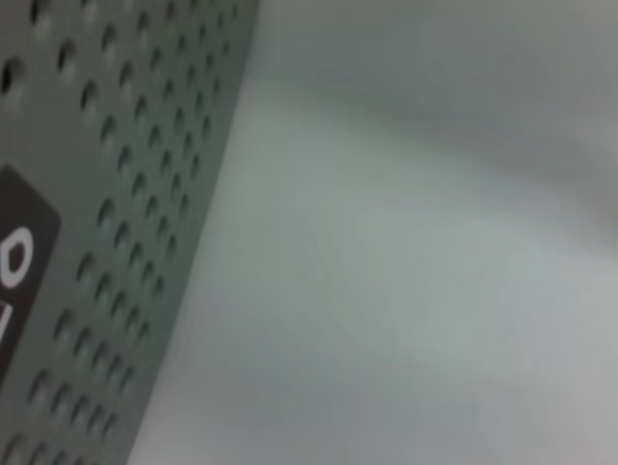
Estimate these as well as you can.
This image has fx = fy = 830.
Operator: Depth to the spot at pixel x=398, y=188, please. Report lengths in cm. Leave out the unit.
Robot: 22.4
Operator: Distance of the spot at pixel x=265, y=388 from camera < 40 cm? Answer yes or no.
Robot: Yes.
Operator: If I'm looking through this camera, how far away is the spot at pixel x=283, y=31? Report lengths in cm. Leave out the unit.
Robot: 24.4
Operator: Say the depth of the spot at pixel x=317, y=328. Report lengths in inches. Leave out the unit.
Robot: 8.3
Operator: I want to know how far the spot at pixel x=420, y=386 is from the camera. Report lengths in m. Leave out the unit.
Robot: 0.203
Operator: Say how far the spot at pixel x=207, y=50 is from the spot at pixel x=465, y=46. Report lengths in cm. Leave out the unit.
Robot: 8.8
